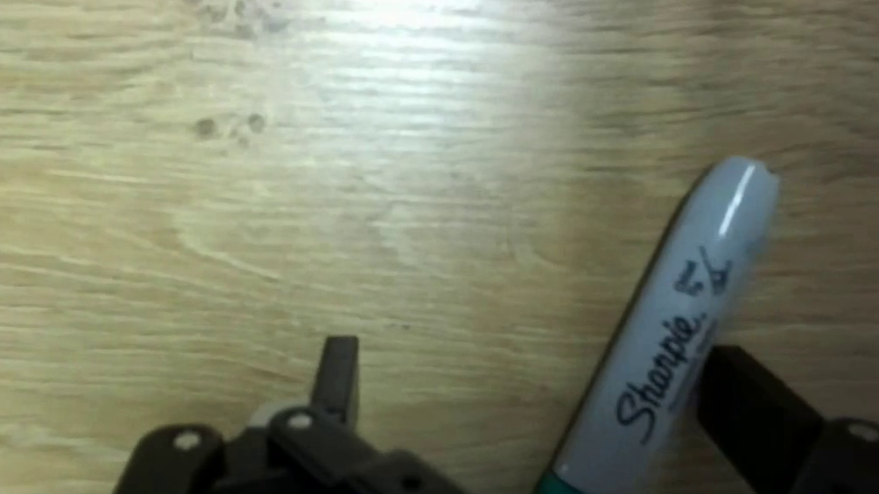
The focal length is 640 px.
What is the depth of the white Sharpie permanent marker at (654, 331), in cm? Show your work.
Real span ≈ 2.0 cm
Opposite edges: (626, 317), (705, 357)
Span in pixels = √((705 - 626)² + (357 - 317)²) = 89 px
Distance from the camera = focal length × real span / span in pixels = 640 × 2.0 / 89 = 14.4 cm
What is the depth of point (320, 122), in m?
0.149
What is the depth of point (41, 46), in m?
0.144
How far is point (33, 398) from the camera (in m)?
0.153
